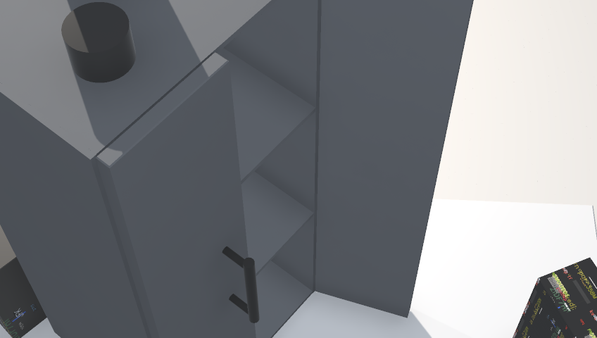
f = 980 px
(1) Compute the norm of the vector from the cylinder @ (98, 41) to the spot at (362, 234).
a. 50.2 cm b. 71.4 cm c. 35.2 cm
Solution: a. 50.2 cm
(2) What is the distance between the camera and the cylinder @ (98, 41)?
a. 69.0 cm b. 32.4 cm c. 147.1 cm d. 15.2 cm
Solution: a. 69.0 cm
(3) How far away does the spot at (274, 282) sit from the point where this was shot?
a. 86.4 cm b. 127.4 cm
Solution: b. 127.4 cm
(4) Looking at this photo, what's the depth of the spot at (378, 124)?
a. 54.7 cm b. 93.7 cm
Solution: b. 93.7 cm
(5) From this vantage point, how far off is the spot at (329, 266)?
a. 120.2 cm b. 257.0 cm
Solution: a. 120.2 cm
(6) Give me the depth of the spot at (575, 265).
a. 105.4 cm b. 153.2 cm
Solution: a. 105.4 cm
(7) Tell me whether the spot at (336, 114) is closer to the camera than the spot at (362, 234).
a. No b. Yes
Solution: b. Yes
